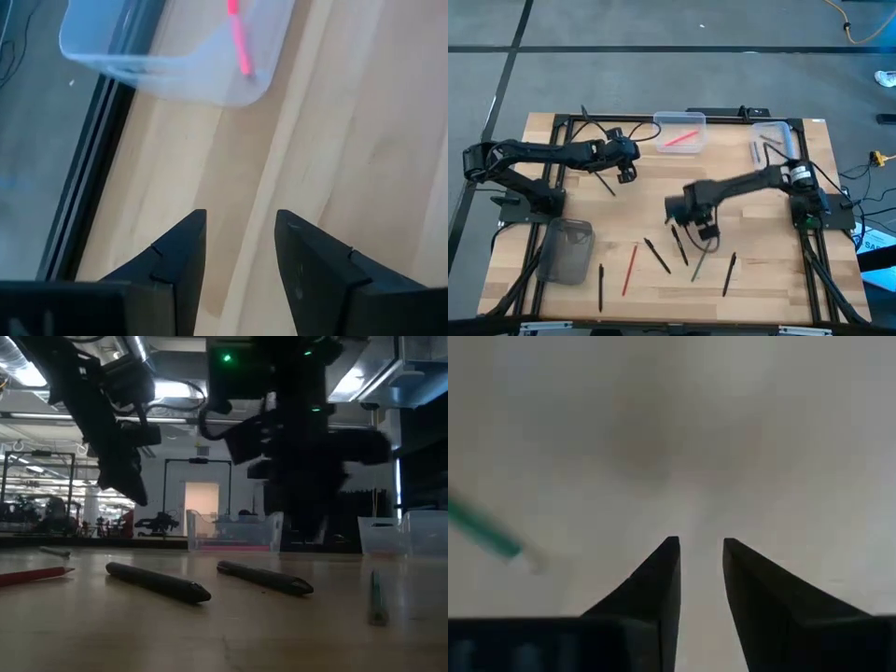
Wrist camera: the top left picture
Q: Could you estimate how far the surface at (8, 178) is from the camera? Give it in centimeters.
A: approx. 198.9cm
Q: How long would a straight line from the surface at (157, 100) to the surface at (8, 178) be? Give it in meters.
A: approx. 2.228m
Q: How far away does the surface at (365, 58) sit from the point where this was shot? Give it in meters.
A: approx. 0.194m
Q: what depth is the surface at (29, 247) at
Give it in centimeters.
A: approx. 173.5cm
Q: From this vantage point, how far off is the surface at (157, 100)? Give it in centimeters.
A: approx. 26.7cm
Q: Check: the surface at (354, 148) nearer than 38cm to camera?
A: yes
